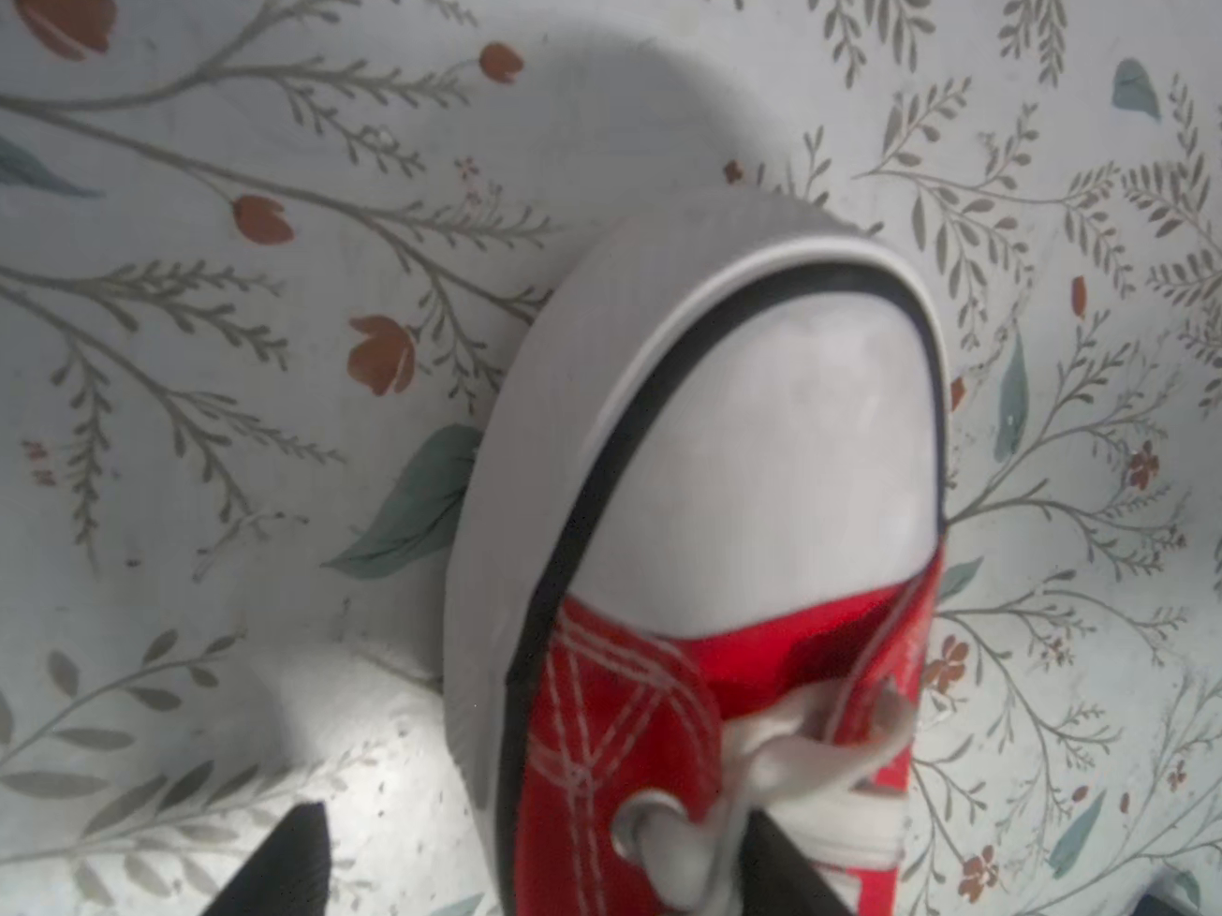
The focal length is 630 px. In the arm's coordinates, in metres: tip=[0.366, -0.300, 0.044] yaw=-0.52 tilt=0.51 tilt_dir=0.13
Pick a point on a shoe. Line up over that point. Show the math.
Shoe: at (691, 582)
Where the gripper would land: (518, 835)
Error right in the image: about 0.014 m
Error up in the image: about 0.042 m
Image right, in the arm's axes = (cos(yaw), sin(yaw)) = (cos(-0.52), sin(-0.52)) = (0.868, -0.497)
Image up, in the arm's axes = (-sin(yaw), cos(yaw)) = (0.497, 0.868)
Move = error right * image right + error up * image up = 0.014 * (0.868, -0.497) + 0.042 * (0.497, 0.868) = (0.033, 0.029) m
New position = tip + move = (0.366, -0.300) + (0.033, 0.029) = (0.399, -0.271) m
Distance to move = sqrt(0.033^2 + 0.029^2) = 0.044 m
Lined up before moving (within 0.02 m)? 0.044 >= 0.02, so no
